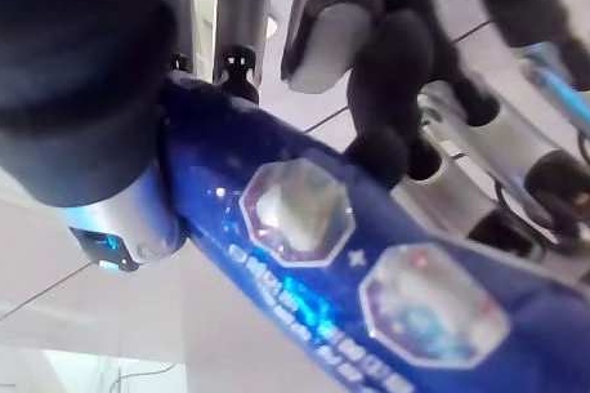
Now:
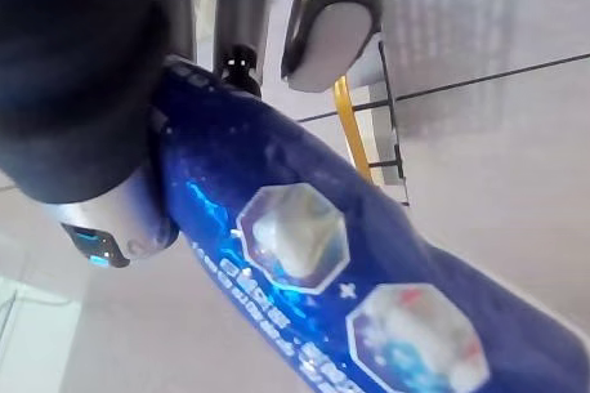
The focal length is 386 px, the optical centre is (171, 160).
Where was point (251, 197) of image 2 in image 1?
moved
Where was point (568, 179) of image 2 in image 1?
out of view
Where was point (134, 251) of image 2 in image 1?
on the gripper
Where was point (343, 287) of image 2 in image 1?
moved
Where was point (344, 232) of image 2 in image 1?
moved
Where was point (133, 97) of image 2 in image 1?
on the gripper
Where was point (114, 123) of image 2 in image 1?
on the gripper
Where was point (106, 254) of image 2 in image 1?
on the gripper
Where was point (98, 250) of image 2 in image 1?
on the gripper
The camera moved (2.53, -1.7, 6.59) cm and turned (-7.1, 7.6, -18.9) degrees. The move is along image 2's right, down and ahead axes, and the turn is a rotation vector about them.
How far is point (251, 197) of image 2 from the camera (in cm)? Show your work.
In image 1: it moved, so can't triangulate
Estimated depth ≈ 8.4 cm
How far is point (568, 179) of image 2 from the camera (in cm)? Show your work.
In image 1: out of view, so can't triangulate
Estimated depth ≈ 56.9 cm
